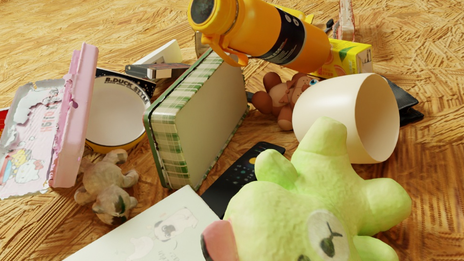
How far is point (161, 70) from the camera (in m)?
0.80
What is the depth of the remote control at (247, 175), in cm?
50.6
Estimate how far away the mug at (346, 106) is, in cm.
50.9
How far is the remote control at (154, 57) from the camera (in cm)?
86.5
